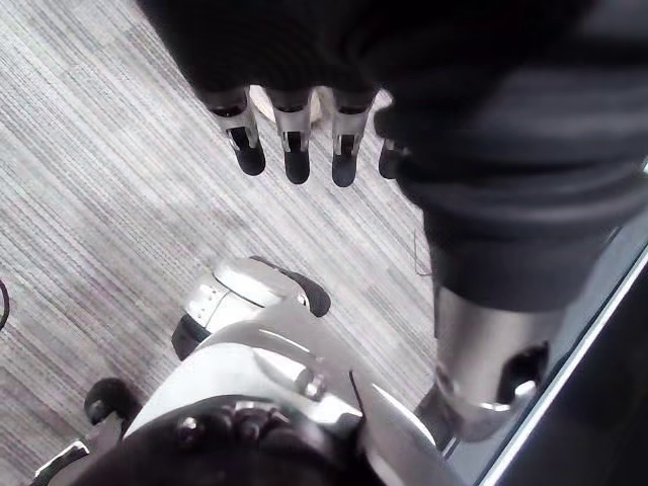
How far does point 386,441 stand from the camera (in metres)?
0.096

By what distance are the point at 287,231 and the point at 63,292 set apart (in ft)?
1.271

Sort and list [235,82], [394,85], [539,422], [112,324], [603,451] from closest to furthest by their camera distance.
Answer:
1. [394,85]
2. [235,82]
3. [112,324]
4. [539,422]
5. [603,451]

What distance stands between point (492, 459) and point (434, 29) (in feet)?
2.260

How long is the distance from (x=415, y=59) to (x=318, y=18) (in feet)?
0.071

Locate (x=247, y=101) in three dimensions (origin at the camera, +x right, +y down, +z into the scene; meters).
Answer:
(-0.035, -0.061, 0.125)

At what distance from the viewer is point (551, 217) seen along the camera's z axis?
0.214 ft

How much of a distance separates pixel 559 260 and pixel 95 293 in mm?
646

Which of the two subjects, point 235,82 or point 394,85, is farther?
point 235,82

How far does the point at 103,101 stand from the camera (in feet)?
1.744

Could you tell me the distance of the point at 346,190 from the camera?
2.118 feet

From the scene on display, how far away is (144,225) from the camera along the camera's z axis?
54.2 centimetres

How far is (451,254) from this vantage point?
78 millimetres

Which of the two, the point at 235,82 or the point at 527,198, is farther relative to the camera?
the point at 235,82

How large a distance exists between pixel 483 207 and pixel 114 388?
0.648 m

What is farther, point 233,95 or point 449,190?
point 233,95

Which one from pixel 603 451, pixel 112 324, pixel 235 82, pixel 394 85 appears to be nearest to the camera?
pixel 394 85

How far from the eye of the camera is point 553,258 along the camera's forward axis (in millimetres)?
70

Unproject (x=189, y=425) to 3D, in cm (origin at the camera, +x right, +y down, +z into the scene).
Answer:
(-4.2, 5.1, 9.0)

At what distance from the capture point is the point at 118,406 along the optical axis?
50.8 cm

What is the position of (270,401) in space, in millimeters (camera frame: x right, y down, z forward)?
(-21, 49, 101)

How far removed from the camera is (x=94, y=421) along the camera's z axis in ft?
1.620
